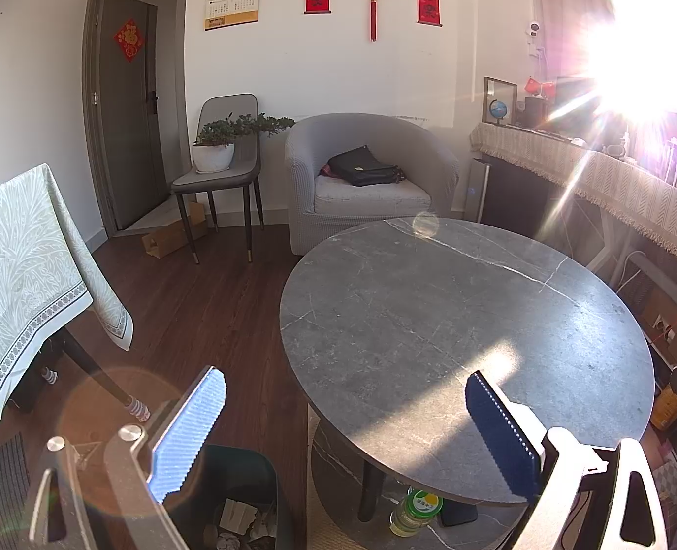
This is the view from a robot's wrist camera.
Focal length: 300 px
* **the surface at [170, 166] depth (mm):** 2391
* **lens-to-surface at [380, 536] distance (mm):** 365
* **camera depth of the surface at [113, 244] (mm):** 1693
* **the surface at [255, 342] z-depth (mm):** 962
